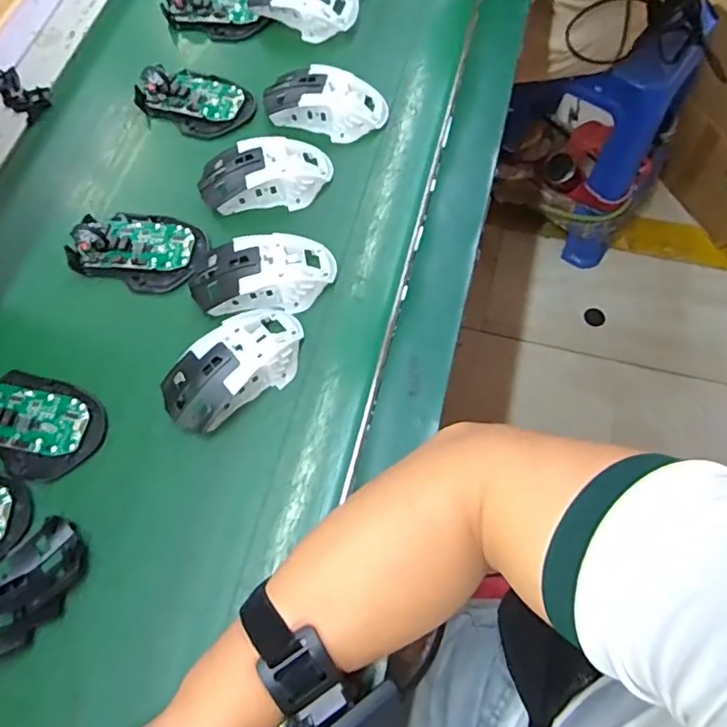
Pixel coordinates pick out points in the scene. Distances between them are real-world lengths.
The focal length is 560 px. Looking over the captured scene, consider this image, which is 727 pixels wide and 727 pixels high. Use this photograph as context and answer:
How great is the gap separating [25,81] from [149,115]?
146 mm

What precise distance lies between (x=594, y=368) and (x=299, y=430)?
94.3 cm

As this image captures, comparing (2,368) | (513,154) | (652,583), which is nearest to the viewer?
(652,583)

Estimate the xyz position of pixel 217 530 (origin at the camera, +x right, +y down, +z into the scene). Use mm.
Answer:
(-102, 116, 392)

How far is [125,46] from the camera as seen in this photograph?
58.9 centimetres

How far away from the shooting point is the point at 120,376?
439mm

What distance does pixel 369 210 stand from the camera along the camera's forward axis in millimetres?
505

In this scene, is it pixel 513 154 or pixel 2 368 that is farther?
pixel 513 154

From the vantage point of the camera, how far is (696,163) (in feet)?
4.093

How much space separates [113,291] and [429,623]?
0.357 meters

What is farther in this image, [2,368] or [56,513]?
[2,368]

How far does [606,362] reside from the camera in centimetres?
120.8

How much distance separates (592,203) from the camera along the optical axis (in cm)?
117.5

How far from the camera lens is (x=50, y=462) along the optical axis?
41.8 centimetres

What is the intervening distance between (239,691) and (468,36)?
0.592m

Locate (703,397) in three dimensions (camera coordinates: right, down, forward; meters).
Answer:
(0.687, 0.068, 1.142)

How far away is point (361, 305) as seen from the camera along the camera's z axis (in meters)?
0.468

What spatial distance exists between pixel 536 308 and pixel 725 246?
1.612 ft

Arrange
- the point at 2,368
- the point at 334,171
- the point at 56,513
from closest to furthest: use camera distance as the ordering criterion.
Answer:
the point at 56,513
the point at 2,368
the point at 334,171

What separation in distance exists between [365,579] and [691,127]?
129.1 cm

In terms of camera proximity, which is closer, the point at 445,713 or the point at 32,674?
the point at 32,674

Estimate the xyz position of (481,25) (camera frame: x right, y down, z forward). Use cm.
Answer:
(11.9, -34.1, 56.9)

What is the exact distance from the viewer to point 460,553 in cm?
31.6
